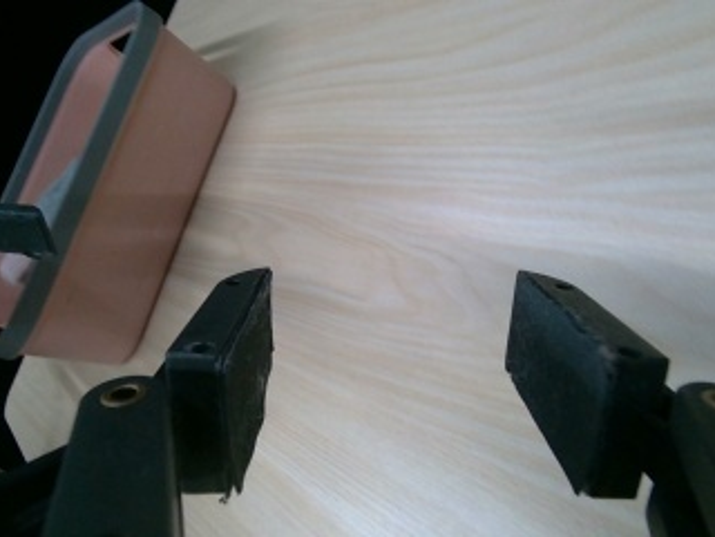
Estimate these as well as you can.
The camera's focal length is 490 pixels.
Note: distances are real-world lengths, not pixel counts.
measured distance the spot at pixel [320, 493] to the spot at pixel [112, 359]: 22.1 cm
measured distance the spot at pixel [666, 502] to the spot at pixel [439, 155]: 19.1 cm
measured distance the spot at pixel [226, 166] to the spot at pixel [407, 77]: 16.5 cm
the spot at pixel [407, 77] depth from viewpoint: 26.6 cm
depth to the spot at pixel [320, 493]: 21.5 cm
